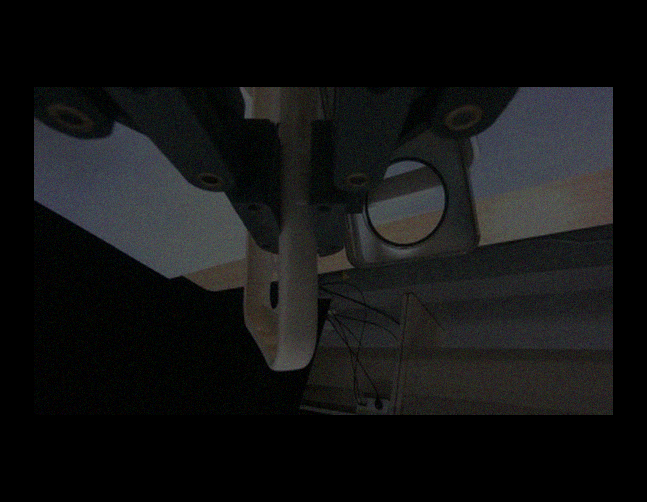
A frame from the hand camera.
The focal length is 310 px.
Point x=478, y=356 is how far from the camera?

about 1.41 m

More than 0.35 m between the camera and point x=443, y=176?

no

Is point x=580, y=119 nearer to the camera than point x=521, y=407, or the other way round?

point x=580, y=119

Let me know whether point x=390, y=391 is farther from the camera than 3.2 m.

no

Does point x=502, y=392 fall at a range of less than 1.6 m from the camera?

yes

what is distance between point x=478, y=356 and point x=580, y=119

about 1.42 m

